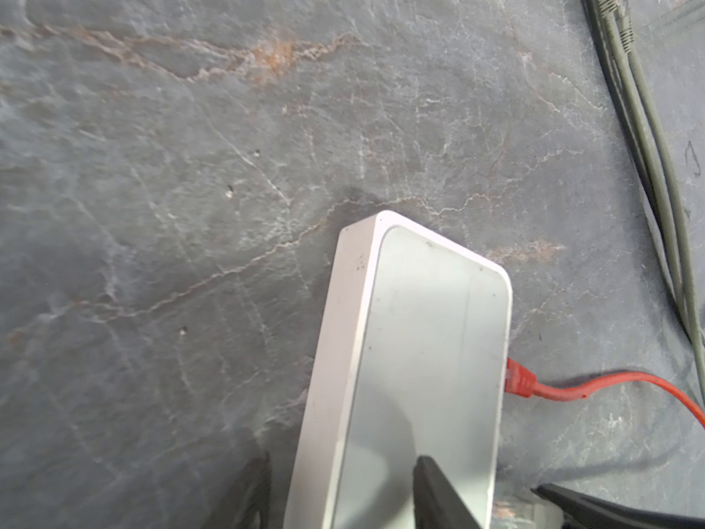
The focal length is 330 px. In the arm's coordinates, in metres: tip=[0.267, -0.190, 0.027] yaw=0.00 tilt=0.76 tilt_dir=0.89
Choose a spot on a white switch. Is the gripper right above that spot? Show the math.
White switch: pixel (419, 357)
Where the gripper would land: (332, 482)
Error right in the image ≈ 0.027 m
Error up in the image ≈ 0.032 m
Image right, in the arm's axes = (cos(yaw), sin(yaw)) = (cos(0.00), sin(0.00)) = (1.000, 0.000)
Image up, in the arm's axes = (-sin(yaw), cos(yaw)) = (0.000, 1.000)
Move = error right × image right + error up × image up = 0.027 × (1.000, 0.000) + 0.032 × (0.000, 1.000) = (0.027, 0.032) m
Target = tip + move = (0.267, -0.190) + (0.027, 0.032) = (0.294, -0.158) m
Distance to move = √(0.027² + 0.032²) = 0.042 m
Lined up (within 0.02 m)? 0.042 ≥ 0.02, so no
